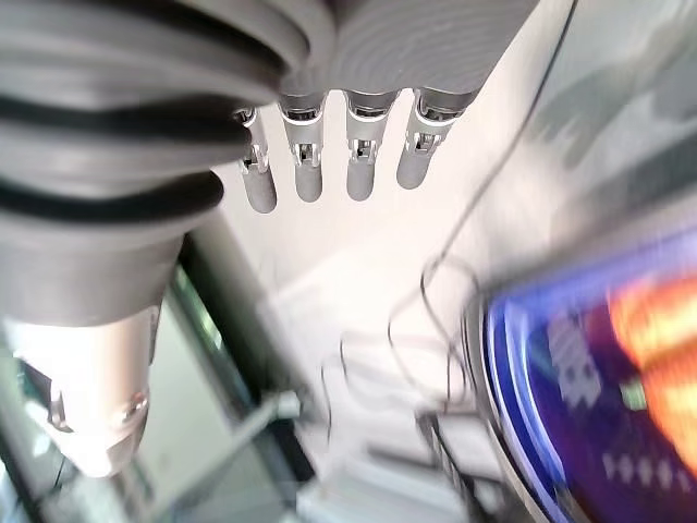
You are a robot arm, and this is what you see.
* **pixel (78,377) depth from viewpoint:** 70 millimetres
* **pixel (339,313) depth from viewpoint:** 929 millimetres
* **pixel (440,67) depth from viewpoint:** 87 millimetres
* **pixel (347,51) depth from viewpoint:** 75 millimetres
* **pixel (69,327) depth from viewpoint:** 69 millimetres
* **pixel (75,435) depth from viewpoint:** 71 millimetres
